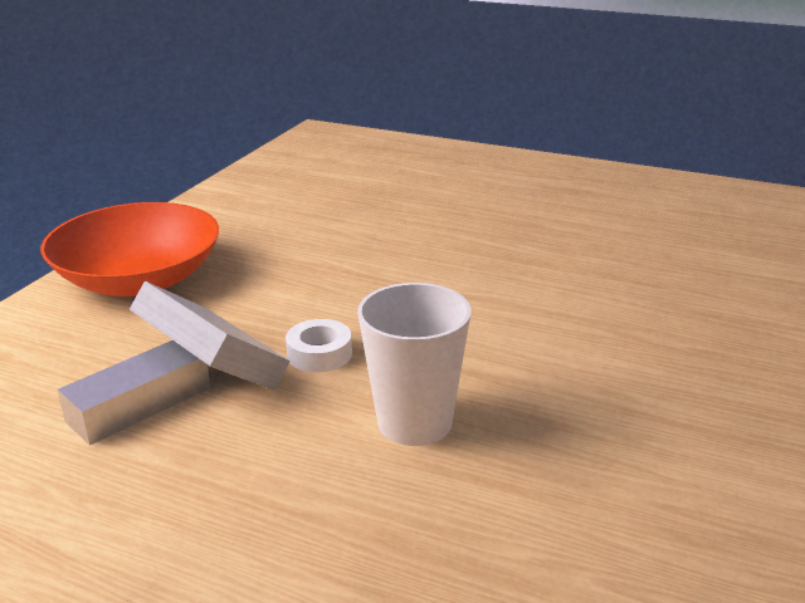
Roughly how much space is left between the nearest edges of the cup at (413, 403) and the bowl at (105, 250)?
24.7 cm
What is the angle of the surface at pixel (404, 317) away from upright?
7°
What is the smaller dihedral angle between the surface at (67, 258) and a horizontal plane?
49°
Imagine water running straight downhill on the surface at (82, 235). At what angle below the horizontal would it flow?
55°
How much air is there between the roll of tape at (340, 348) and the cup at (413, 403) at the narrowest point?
6.8 cm
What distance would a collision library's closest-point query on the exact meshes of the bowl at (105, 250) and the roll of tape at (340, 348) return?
13.2 cm
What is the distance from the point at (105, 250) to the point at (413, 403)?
44.6 cm
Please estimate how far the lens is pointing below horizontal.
29°
